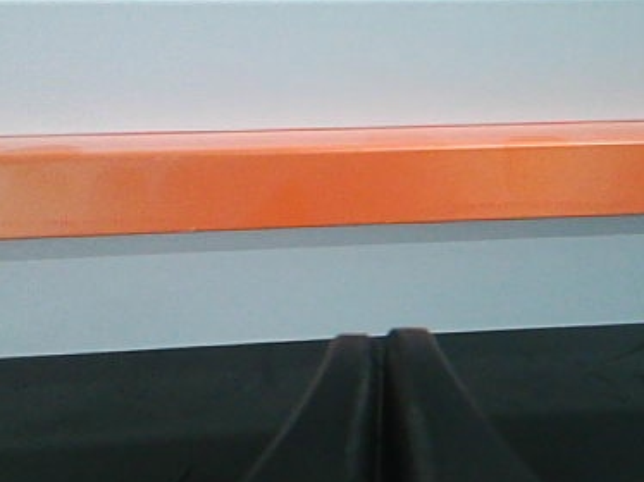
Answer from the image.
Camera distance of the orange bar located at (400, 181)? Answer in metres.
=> Roughly 0.213 m.
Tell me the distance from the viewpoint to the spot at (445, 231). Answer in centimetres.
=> Around 23.3 cm.
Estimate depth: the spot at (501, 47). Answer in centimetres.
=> 22.5 cm.
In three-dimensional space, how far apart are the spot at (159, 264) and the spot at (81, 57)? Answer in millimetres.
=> 58 mm
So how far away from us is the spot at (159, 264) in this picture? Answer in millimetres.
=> Depth: 236 mm.
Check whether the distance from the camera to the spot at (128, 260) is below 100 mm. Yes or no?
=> No.
